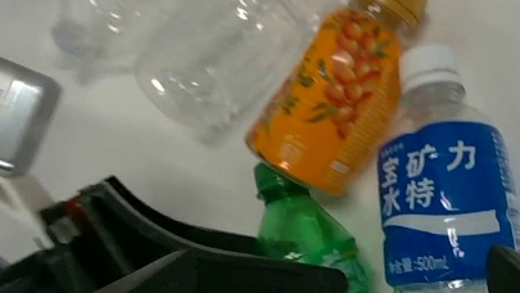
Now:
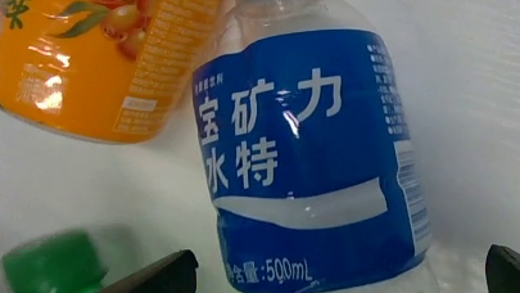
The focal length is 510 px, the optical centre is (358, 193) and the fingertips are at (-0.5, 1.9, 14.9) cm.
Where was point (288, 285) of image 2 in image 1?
[430, 274]
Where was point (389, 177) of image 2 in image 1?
[501, 211]
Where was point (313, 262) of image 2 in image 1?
[450, 258]
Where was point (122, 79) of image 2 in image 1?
[335, 149]
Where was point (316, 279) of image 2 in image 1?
[451, 269]
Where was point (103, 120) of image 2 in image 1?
[319, 174]
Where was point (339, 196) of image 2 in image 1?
[469, 216]
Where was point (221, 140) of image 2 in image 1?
[398, 182]
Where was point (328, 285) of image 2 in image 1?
[457, 275]
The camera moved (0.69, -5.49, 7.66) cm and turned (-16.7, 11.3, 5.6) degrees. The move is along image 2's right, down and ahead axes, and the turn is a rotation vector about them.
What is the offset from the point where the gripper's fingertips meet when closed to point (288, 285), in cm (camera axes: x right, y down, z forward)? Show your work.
Same point in image 1: (430, 274)
Lens distortion: small
With the camera's turn undone = (430, 274) rotated by (16.7, -11.3, -5.6) degrees = (328, 122)
Shift in y = 122 - 285 = -163 px
Pixels from centre = 122 - 193 = -71 px
Depth = (focal length * move down - pixels from centre * move ahead) / shift = (510 * (-5.49) - (-71) * 7.66) / (-163) = (-2799.9 - (-543.86)) / (-163) = -2256.04 / (-163) = 13.8 cm
Right of the camera = (x - centre x) * depth / focal length = (288 - 358) * 13.8 / 510 = -1.9 cm
Down from the camera = (y - centre y) * depth / focal length = (285 - 193) * 13.8 / 510 = 2.5 cm
From the fingertips = (right, down, depth) - fingertips = (-1.9, 2.5, 13.8) - (-0.5, 1.9, 14.9) = (-1.4, 0.6, -1.1) cm
Between the fingers? yes
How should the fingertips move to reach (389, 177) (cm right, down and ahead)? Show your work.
Same point in image 1: (501, 211)
Lens distortion: small
With the camera's turn undone = (501, 211) rotated by (16.7, -11.3, -5.6) degrees = (393, 52)
Shift in y = 52 - 177 = -125 px
Pixels from centre = 52 - 193 = -141 px
Depth = (focal length * move down - pixels from centre * move ahead) / shift = (510 * (-5.49) - (-141) * 7.66) / (-125) = (-2799.9 - (-1080.06)) / (-125) = -1719.84 / (-125) = 13.8 cm
Right of the camera = (x - centre x) * depth / focal length = (389 - 358) * 13.8 / 510 = 0.8 cm
Down from the camera = (y - centre y) * depth / focal length = (177 - 193) * 13.8 / 510 = -0.4 cm
From the fingertips = (right, down, depth) - fingertips = (0.8, -0.4, 13.8) - (-0.5, 1.9, 14.9) = (1.3, -2.3, -1.1) cm
Between the fingers? no
